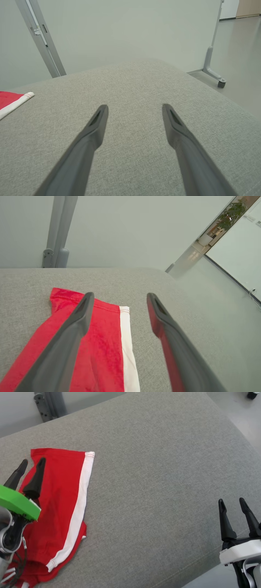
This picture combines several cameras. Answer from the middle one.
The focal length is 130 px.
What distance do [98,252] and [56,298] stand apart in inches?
19.89

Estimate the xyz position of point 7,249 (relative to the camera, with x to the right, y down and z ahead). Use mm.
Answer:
(-420, -154, 393)

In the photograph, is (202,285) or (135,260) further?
(202,285)

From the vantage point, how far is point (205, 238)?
12.595 feet

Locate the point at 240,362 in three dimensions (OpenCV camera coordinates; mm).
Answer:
(335, 210, 435)

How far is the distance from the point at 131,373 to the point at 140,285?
25.4 centimetres

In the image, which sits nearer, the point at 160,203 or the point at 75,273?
the point at 75,273

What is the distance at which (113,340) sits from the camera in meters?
0.21

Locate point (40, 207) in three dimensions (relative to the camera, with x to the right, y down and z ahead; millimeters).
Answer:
(-279, -269, 365)

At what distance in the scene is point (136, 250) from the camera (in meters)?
0.82

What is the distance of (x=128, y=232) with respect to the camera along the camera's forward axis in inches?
26.49

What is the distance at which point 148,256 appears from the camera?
94.0 centimetres

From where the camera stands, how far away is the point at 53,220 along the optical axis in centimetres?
42.1

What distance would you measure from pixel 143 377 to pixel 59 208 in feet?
1.72

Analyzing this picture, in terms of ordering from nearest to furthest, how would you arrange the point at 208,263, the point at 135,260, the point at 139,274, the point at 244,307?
the point at 139,274
the point at 135,260
the point at 244,307
the point at 208,263

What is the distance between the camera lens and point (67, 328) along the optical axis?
70 millimetres

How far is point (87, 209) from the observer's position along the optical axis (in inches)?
18.28

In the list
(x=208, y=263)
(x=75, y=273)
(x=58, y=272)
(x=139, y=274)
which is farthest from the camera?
(x=208, y=263)

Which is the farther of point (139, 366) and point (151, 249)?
point (151, 249)

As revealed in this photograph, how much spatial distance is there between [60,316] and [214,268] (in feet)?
12.66

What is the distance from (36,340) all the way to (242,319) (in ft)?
8.17

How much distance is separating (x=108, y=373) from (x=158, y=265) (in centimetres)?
102.8

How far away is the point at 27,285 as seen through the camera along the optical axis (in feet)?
0.69
